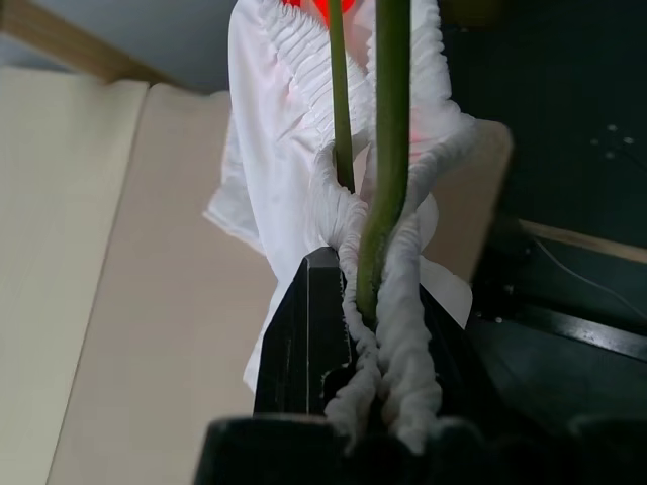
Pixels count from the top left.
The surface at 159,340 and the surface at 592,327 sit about 83.8 cm from each other.
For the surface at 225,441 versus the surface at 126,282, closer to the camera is the surface at 225,441.
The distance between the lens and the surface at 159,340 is 43.5 cm.
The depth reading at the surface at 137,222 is 47.9 cm.
